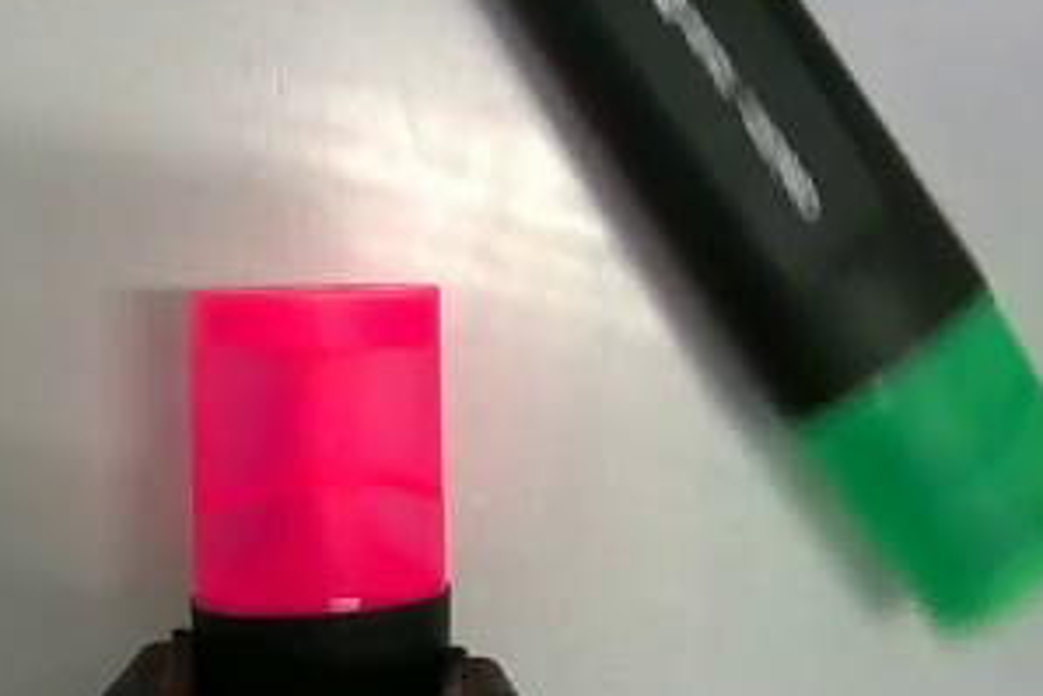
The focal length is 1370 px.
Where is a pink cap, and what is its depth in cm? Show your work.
Position in the image: (320, 505)
Edge pixels: (315, 288), (320, 613)
Size in the image = sqrt((320 - 315)^2 + (613 - 288)^2) = 325 px
Physical size ≈ 3.1 cm
Depth = focal length * physical size / size in the image = 1370 * 3.1 / 325 = 13.1 cm
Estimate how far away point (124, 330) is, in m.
0.15
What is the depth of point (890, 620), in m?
0.17
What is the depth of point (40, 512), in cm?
15.1
